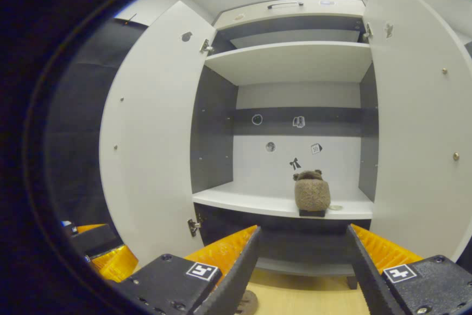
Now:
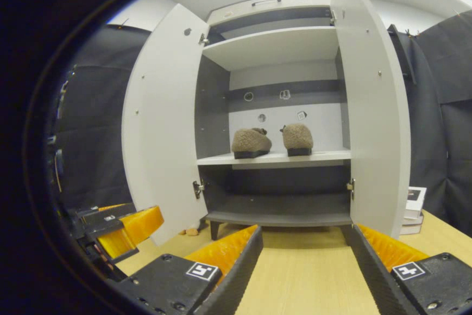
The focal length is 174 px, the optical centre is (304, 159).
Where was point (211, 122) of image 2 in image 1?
[211, 148]
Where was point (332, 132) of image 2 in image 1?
[348, 174]
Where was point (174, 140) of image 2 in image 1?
[164, 176]
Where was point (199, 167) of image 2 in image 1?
[195, 204]
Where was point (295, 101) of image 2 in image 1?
[310, 131]
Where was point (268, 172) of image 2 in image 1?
hidden
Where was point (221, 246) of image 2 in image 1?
on the gripper
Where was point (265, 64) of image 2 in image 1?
[279, 81]
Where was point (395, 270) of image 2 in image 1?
on the gripper
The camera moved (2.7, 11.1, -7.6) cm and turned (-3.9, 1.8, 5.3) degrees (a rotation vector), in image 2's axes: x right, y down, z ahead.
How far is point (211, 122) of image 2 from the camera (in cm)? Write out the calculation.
Same point in image 1: (211, 148)
Lens distortion: too large to triangulate
Estimated depth ~ 57.4 cm
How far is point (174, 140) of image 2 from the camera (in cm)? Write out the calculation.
Same point in image 1: (164, 176)
Lens distortion: too large to triangulate
Estimated depth ~ 36.5 cm
